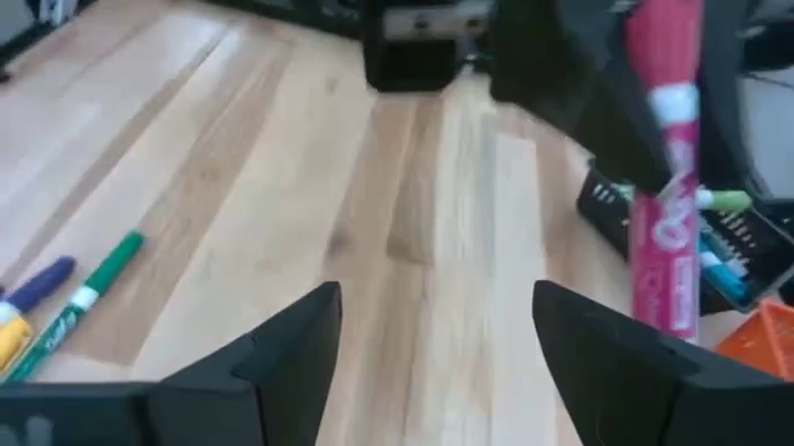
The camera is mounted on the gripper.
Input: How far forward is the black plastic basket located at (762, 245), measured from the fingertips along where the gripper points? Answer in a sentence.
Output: Along the gripper's pointing direction, the black plastic basket located at (762, 245) lies ahead of the fingertips by 21.6 cm.
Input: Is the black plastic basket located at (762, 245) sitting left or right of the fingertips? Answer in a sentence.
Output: Compared with the jaws, the black plastic basket located at (762, 245) is off to the right.
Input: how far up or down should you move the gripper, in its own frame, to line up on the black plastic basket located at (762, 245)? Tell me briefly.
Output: Move 8.0 cm down.
